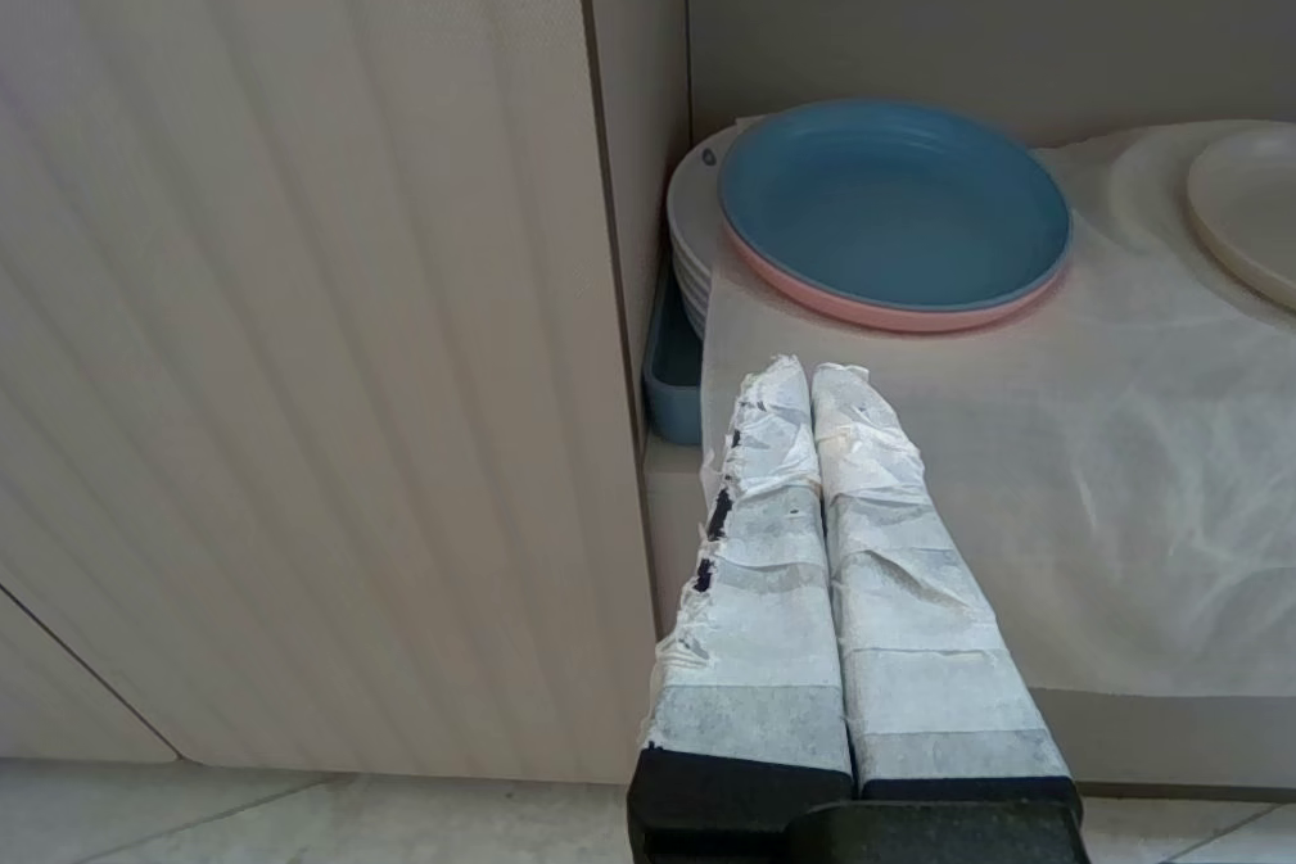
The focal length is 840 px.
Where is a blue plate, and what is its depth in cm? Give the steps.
Position in the image: (888, 199)
Endpoints: (722, 168), (1068, 242)
Size in the image = √((1068 − 722)² + (242 − 168)²) = 354 px
True size ≈ 18.9 cm
Distance = focal length × true size ÷ size in the image = 840 × 18.9 ÷ 354 = 44.8 cm
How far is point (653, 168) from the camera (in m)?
0.413
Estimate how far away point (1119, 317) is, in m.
0.423
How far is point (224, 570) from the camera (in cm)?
46.2
